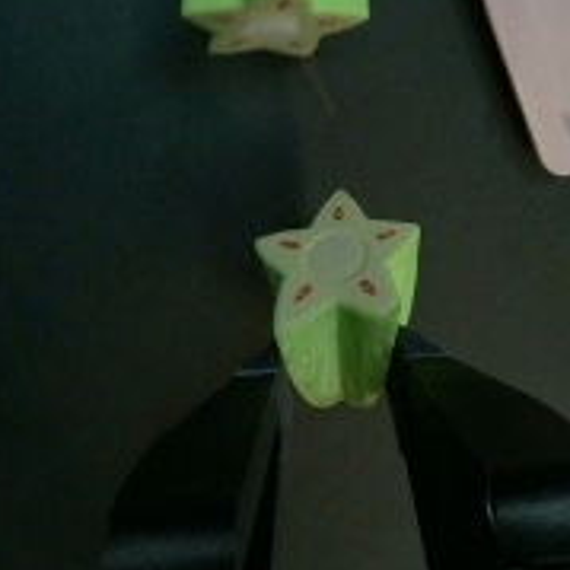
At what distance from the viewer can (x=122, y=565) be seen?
7.2 cm

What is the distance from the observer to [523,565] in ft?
0.226

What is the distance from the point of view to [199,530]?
2.82 inches

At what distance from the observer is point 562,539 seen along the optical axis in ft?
0.226
